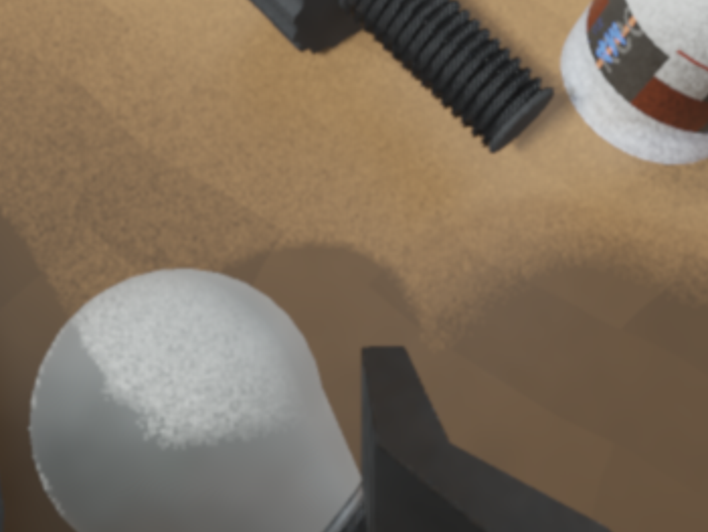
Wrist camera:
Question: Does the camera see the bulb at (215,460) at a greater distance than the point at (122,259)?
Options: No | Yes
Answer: No

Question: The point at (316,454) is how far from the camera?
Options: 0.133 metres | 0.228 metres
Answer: 0.133 metres

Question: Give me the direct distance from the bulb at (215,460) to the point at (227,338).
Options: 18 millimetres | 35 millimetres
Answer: 18 millimetres

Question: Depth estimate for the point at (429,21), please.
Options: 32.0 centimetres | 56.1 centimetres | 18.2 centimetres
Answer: 18.2 centimetres

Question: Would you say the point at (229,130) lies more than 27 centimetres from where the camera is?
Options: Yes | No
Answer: No

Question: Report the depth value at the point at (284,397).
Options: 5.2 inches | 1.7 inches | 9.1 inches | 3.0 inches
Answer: 5.2 inches

